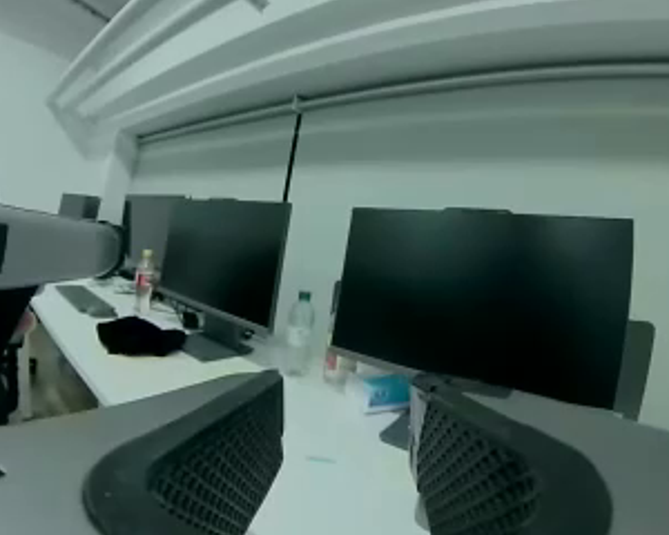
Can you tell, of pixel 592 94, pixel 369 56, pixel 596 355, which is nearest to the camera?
pixel 596 355

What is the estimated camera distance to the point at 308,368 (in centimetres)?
92.1

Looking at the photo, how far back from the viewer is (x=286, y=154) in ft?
4.88

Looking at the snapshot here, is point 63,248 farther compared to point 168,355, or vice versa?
point 168,355

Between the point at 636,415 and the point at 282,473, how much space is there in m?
0.71

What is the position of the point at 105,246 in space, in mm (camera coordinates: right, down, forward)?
(-108, -7, 143)

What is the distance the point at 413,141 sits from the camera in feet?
3.73

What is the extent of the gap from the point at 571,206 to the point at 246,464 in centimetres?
106.7

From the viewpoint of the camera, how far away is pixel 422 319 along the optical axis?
612mm

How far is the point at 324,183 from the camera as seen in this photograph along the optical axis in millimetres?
1350

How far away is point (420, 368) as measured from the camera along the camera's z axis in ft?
1.99

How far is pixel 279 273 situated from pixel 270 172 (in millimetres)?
891

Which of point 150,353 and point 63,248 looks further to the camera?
point 150,353

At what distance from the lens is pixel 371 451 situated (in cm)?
55.4

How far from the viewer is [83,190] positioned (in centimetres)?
258.4

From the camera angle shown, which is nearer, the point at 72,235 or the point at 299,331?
the point at 72,235

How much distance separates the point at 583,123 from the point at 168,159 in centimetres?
234.0

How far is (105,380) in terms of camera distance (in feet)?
2.06

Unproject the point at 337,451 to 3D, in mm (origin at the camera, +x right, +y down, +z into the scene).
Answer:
(4, 308, 545)

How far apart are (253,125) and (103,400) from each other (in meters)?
1.46

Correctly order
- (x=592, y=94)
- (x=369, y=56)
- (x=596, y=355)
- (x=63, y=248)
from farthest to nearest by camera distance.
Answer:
(x=369, y=56), (x=592, y=94), (x=596, y=355), (x=63, y=248)

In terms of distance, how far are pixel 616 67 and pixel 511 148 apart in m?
0.43

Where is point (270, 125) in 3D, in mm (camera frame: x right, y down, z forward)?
(-323, -695, 1561)
